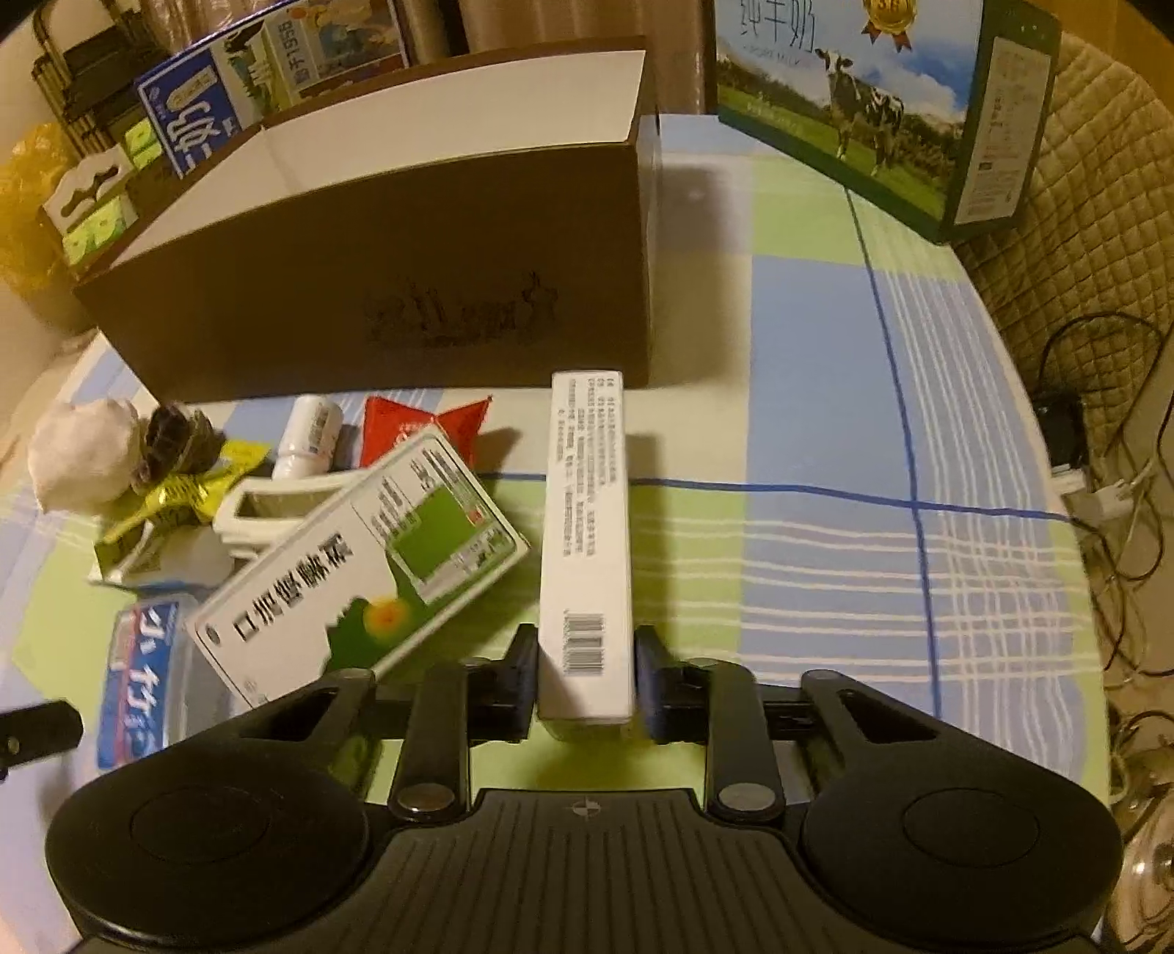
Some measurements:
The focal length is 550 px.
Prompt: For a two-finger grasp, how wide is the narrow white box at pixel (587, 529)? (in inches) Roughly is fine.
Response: 1 inch.

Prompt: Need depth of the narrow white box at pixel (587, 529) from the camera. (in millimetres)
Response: 148 millimetres.

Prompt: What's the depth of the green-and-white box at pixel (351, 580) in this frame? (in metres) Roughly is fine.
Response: 0.17 metres.

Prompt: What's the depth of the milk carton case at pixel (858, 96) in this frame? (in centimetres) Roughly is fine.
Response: 27 centimetres.

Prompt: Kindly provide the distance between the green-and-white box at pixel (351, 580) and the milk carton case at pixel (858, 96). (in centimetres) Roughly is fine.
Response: 43 centimetres.

